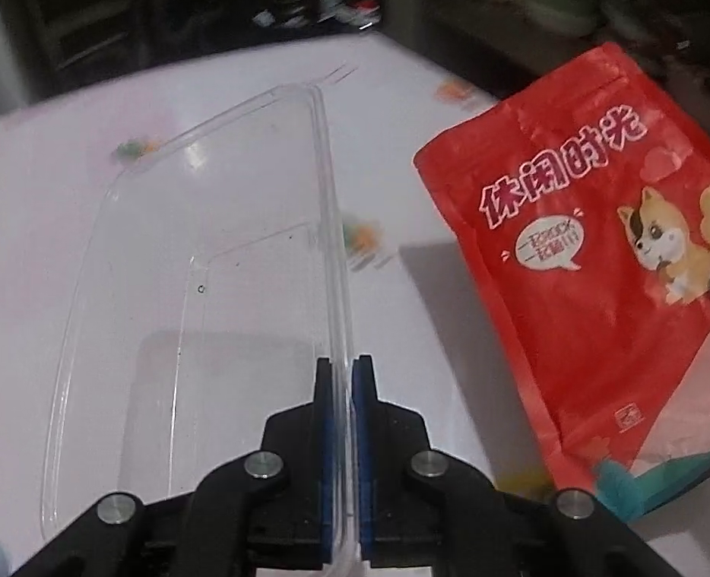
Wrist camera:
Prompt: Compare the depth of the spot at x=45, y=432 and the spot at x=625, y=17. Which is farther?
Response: The spot at x=625, y=17

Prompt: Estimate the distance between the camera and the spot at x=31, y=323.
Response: 25.4 centimeters

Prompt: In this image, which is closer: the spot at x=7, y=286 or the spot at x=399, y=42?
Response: The spot at x=7, y=286

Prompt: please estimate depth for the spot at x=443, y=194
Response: 22.8 centimeters

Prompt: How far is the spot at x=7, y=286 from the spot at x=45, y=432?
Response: 13.1 centimeters

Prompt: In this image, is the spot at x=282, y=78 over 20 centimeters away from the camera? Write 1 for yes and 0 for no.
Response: 1

